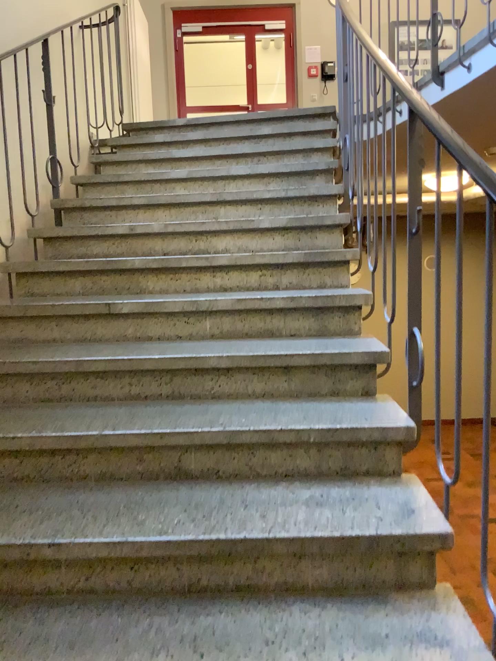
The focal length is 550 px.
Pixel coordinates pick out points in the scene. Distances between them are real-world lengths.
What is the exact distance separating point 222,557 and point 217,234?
5.48 feet

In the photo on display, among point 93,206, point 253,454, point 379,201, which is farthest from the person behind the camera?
point 93,206

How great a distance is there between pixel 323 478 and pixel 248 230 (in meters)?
1.43

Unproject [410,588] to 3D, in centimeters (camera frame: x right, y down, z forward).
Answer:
(40, 65, 134)

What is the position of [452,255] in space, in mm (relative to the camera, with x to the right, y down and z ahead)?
(501, -165, 1342)

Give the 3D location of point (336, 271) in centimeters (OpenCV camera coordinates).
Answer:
(38, -23, 238)

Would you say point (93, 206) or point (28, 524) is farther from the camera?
point (93, 206)

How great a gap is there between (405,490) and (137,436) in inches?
30.6

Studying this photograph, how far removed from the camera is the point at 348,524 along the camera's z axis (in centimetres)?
134

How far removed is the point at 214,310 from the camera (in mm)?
2197

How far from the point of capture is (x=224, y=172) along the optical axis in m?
3.33

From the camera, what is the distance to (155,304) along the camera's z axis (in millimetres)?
2252

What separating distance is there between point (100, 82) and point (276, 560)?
12.1 feet

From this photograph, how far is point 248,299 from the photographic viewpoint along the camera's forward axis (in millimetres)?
2162

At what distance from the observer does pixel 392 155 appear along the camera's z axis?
5.90 ft

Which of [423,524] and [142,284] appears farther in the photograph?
[142,284]

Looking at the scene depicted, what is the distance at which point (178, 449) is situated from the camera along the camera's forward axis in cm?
162

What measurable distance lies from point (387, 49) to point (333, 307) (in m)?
2.17

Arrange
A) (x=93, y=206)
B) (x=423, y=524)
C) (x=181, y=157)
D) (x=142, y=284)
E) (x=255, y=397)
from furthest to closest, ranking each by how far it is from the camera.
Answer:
(x=181, y=157) → (x=93, y=206) → (x=142, y=284) → (x=255, y=397) → (x=423, y=524)

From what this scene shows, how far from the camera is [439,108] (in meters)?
3.23

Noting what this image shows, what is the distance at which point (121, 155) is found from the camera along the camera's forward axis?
3709mm

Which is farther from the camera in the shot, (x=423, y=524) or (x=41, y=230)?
(x=41, y=230)

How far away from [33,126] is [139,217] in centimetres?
71
